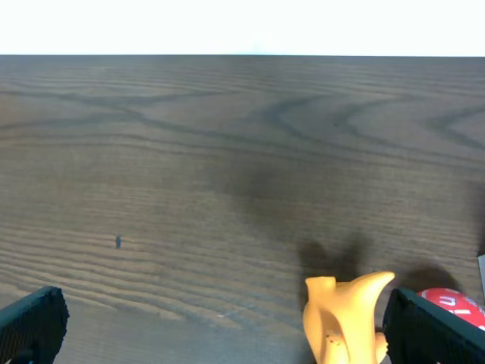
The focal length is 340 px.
jaw tips to the red ball seen at [446, 297] forward along the gripper's axis (centimetres)	13.6
lateral correction for the red ball seen at [446, 297]	right
fingers to the yellow toy seen at [348, 347] forward along the gripper's axis (centimetres)	10.9
